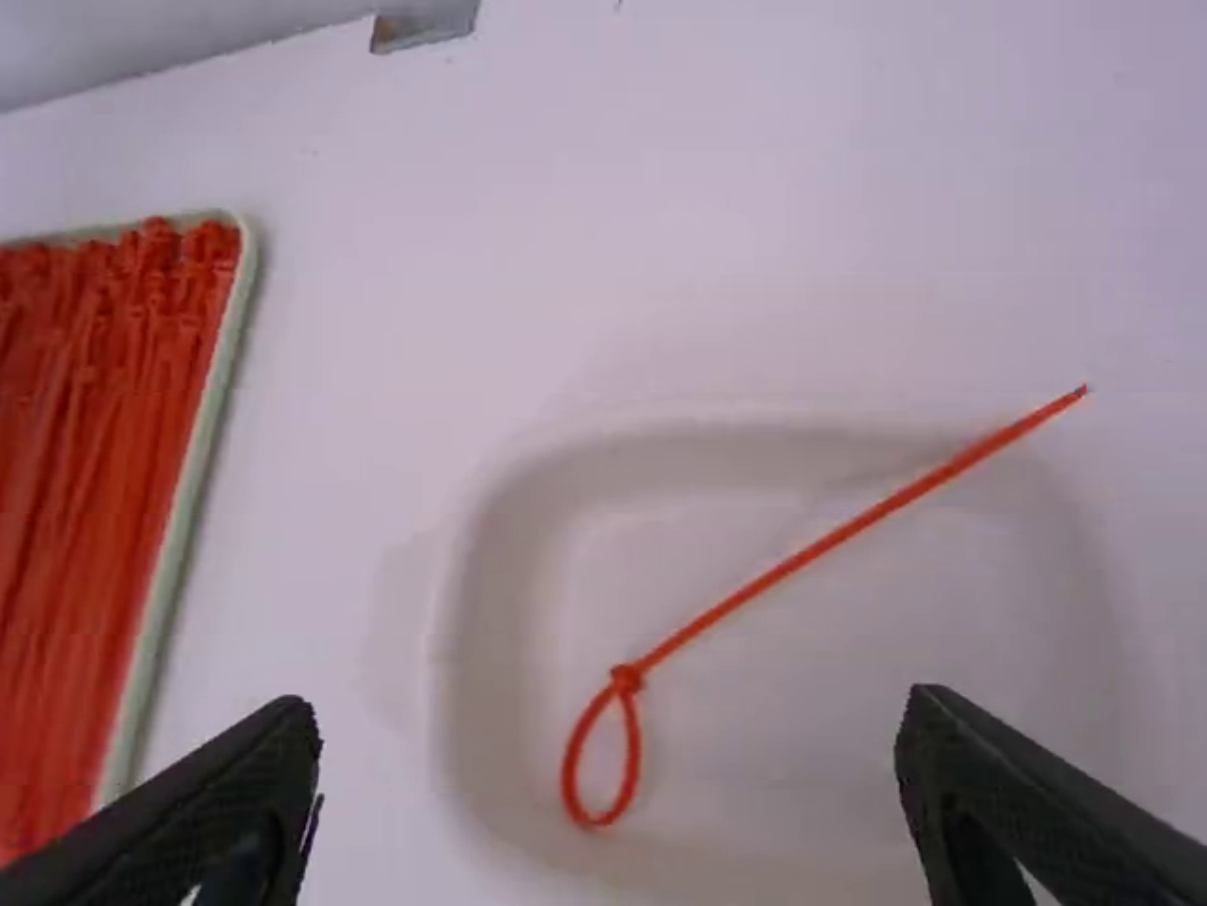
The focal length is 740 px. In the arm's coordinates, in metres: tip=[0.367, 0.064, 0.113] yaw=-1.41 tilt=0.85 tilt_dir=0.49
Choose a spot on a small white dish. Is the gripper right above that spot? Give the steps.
Small white dish: pixel (530, 548)
Going straight down, the gripper lands at: (776, 724)
Gap right in the image: about -0.078 m
Gap up in the image: about 0.058 m
Image right, in the arm's axes = (cos(yaw), sin(yaw)) = (cos(-1.41), sin(-1.41)) = (0.160, -0.987)
Image up, in the arm's axes = (-sin(yaw), cos(yaw)) = (0.987, 0.160)
Move = gap right * image right + gap up * image up = -0.078 * (0.160, -0.987) + 0.058 * (0.987, 0.160) = (0.045, 0.086) m
New position = tip + move = (0.367, 0.064) + (0.045, 0.086) = (0.412, 0.150) m
Distance to move = sqrt(0.045^2 + 0.086^2) = 0.097 m
Lined up (within 0.02 m)? 0.097 >= 0.02, so no
